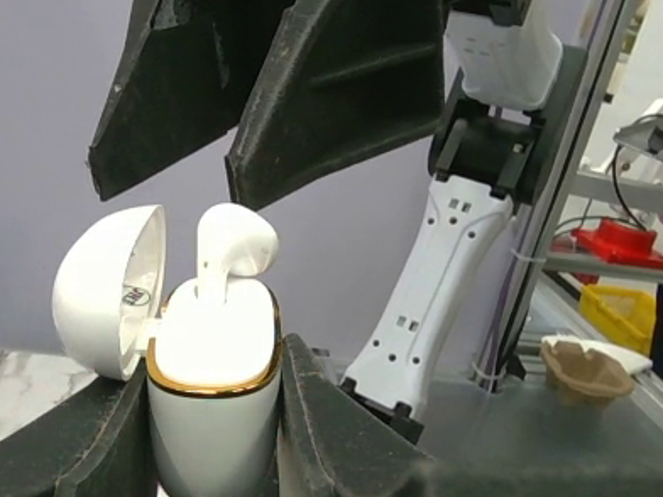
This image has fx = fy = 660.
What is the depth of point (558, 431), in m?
0.791
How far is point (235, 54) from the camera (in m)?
0.227
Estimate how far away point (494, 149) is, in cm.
50.2
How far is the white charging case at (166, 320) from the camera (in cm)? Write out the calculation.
Real span ≈ 5.3 cm
Opposite edges: (98, 223), (269, 465)
Apparent span = √((269 - 98)² + (465 - 223)²) = 296 px
Depth = focal length × real span / apparent span = 660 × 5.3 / 296 = 11.8 cm
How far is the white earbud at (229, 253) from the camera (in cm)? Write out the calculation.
Real span ≈ 1.7 cm
Opposite edges: (199, 252), (275, 255)
Apparent span = √((275 - 199)² + (255 - 252)²) = 76 px
Depth = focal length × real span / apparent span = 660 × 1.7 / 76 = 14.8 cm
